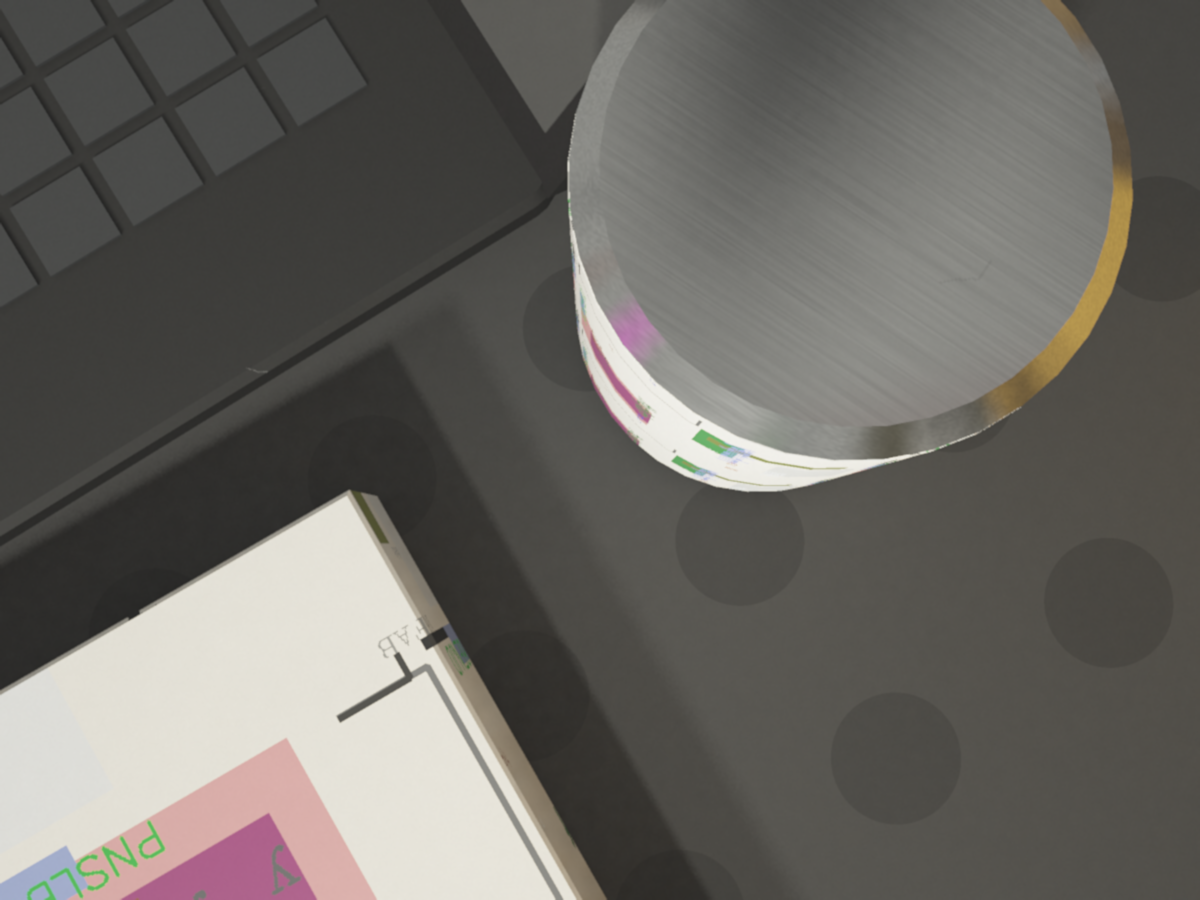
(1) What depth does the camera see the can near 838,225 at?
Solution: 17.8 cm.
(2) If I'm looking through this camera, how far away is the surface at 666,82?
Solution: 17.9 cm.
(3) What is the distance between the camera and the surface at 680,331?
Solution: 17.7 cm.
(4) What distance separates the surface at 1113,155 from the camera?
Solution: 17.9 cm.
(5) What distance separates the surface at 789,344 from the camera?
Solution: 17.7 cm.
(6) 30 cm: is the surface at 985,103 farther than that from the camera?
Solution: No.
